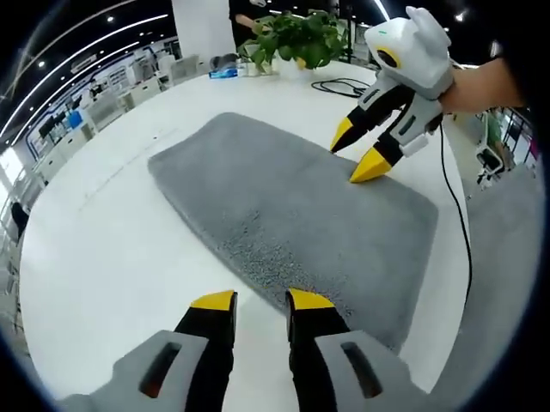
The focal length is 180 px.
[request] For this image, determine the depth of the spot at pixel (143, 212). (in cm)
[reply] It's roughly 19.6 cm from the lens.
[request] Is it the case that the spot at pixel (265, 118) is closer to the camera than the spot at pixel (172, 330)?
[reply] No.
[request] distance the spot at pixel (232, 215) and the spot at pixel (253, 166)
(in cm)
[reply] Around 7.0 cm.
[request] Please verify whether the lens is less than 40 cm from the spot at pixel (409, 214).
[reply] Yes.
